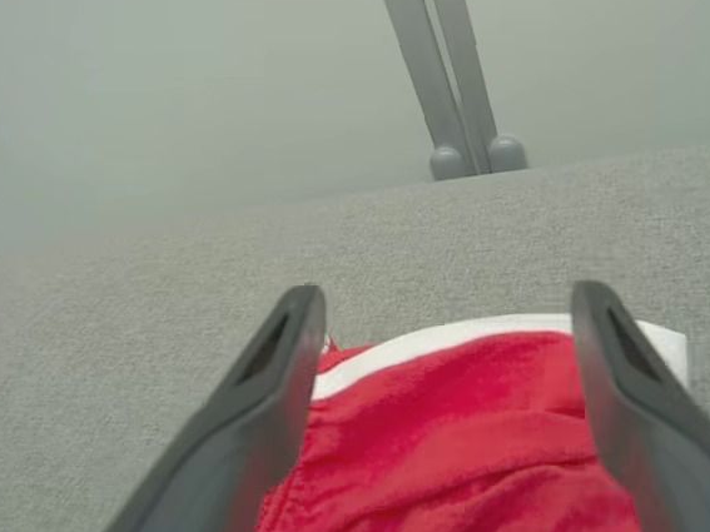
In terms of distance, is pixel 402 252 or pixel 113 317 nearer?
pixel 402 252

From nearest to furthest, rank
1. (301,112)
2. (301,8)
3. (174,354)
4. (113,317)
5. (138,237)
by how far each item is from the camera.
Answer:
(174,354) → (113,317) → (138,237) → (301,8) → (301,112)

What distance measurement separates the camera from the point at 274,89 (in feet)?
2.377

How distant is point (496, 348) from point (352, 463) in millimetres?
55

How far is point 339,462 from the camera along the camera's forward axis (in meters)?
0.189

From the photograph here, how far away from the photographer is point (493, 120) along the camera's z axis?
26.32 inches

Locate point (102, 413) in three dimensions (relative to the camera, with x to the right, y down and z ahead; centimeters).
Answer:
(-12.6, 7.4, 32.6)

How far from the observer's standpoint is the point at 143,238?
1.600 feet

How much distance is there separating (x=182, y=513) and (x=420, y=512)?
0.102 m

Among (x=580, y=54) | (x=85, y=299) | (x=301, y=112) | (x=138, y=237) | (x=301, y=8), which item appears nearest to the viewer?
(x=85, y=299)

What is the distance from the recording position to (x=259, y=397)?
0.278ft

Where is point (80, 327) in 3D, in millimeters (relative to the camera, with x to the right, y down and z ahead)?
(-169, 38, 404)

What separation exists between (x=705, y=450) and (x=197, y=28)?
0.726 meters

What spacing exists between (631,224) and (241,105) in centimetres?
55.8

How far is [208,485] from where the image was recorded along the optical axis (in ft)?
0.239

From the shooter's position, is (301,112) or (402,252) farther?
(301,112)

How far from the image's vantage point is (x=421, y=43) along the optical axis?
2.084 ft

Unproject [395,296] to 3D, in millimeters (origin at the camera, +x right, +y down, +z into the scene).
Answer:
(21, 15, 314)

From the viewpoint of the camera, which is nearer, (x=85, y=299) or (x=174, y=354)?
(x=174, y=354)

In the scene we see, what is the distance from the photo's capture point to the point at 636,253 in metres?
0.278

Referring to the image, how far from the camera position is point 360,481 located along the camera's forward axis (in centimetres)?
18.1

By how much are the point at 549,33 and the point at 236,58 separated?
0.348 m

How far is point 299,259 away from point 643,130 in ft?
1.442
